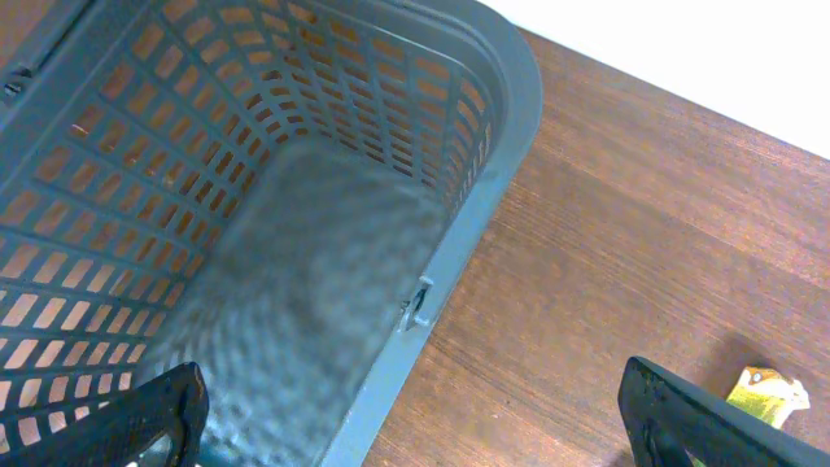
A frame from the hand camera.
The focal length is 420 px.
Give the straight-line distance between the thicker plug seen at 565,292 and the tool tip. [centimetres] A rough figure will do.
thicker plug not visible
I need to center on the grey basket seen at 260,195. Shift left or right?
left
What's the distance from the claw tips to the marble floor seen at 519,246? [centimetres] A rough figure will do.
not in view
